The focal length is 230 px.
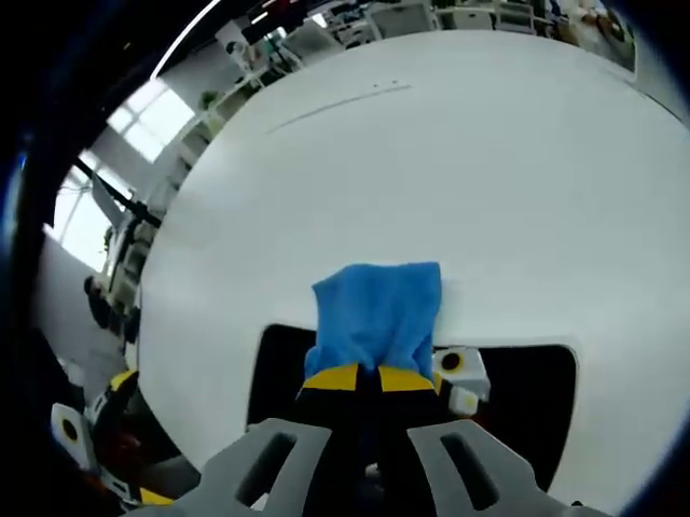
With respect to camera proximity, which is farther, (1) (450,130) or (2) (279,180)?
(2) (279,180)

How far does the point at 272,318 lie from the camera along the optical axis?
0.608ft

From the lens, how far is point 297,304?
0.181 metres

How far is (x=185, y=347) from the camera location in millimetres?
224

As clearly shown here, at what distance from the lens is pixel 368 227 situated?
185mm

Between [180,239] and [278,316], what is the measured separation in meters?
0.362

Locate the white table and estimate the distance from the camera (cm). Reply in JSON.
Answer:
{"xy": [432, 171], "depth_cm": 18.4}

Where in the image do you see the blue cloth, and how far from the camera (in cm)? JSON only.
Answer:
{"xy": [377, 318], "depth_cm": 11.1}

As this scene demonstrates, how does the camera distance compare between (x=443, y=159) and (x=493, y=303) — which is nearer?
(x=493, y=303)

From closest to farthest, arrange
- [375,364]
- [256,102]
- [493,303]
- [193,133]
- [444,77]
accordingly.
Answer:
[375,364] < [493,303] < [444,77] < [256,102] < [193,133]

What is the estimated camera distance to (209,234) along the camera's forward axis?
0.304 m

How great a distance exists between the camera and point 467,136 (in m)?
0.187

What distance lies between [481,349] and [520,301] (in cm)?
4.1

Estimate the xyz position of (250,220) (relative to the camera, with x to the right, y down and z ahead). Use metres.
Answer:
(-0.134, -0.054, 0.263)

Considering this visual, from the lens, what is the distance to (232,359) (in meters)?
0.184

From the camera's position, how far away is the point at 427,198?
174 millimetres

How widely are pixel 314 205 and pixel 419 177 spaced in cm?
10.7

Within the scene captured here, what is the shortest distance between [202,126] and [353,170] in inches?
181.00

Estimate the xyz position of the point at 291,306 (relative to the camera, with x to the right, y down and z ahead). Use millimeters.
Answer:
(-54, 37, 182)
